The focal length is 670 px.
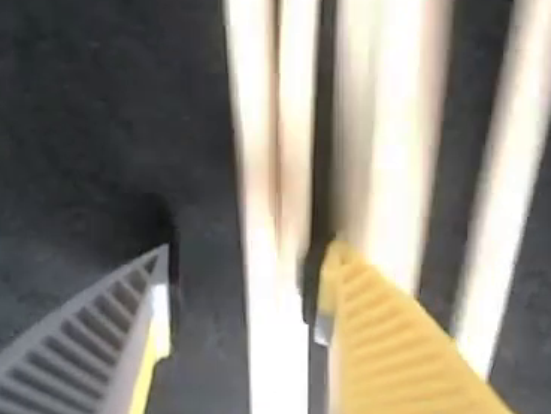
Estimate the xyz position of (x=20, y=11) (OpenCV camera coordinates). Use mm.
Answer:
(-46, -35, 118)

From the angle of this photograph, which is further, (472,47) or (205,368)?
(205,368)

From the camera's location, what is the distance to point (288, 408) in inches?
6.54

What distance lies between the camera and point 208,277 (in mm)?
157

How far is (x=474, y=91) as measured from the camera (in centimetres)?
12.9

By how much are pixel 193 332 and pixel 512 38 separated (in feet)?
0.318

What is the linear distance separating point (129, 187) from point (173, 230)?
1.4 cm

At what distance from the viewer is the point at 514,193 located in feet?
0.457

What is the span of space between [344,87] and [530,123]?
0.117ft

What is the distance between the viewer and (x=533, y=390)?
172 mm

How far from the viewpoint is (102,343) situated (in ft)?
0.343

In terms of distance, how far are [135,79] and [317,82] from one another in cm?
3.5

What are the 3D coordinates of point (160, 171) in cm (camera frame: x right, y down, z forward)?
(-2.4, -0.7, 14.0)

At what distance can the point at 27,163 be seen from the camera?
135 millimetres

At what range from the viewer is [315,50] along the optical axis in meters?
0.125

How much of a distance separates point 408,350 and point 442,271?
5.1 cm

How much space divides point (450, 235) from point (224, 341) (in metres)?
0.061

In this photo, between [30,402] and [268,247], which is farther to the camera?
[268,247]

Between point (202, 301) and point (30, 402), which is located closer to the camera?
point (30, 402)

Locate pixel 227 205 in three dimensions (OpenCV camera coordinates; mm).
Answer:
(-10, 0, 147)

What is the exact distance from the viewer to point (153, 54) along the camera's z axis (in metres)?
0.126
